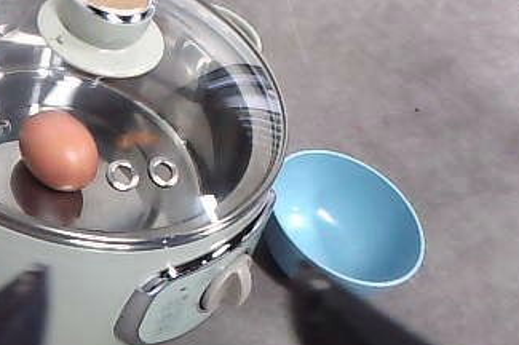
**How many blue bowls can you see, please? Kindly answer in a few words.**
One blue bowl

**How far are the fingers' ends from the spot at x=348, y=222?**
Around 44.9 centimetres

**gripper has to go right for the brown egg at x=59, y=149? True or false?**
False

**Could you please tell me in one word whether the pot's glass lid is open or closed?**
Closed

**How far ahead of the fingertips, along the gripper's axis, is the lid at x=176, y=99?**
Around 38.2 centimetres

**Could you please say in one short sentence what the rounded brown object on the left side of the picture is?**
It is a brown egg.

